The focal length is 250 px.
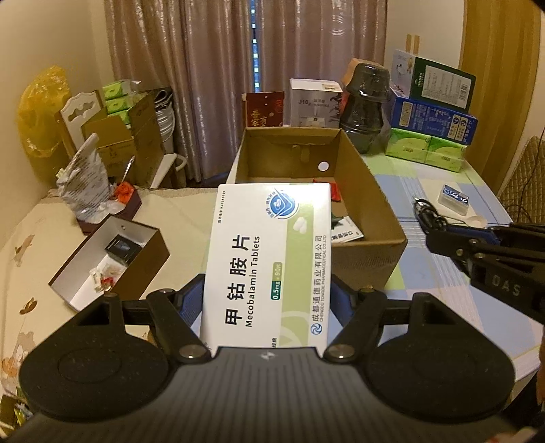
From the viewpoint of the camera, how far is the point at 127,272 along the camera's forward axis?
58.7 cm

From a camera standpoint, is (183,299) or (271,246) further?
(271,246)

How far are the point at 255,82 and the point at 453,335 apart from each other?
1.680m

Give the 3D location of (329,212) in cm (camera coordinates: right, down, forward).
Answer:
(3.4, -0.2, 13.7)

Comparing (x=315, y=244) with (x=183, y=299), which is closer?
(x=183, y=299)

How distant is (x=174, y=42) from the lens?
122.8 centimetres

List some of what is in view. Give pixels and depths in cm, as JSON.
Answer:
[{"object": "shallow white-lined tray", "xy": [85, 258], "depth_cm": 66.8}, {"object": "open cardboard box", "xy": [368, 197], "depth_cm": 39.3}]

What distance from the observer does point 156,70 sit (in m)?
1.403

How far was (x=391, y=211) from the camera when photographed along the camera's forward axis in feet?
1.025

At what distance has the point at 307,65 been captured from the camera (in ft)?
4.545

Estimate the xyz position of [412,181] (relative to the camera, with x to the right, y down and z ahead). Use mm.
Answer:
(383, -93, 594)

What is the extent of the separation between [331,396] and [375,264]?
27.7cm

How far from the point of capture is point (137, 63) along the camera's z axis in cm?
138.3

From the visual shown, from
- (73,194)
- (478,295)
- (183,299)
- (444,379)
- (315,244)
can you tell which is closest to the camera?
(444,379)

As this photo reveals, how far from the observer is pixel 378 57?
1.243 metres

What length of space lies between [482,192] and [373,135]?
0.394m

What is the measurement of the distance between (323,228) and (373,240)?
0.898 ft

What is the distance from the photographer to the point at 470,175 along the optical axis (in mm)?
629
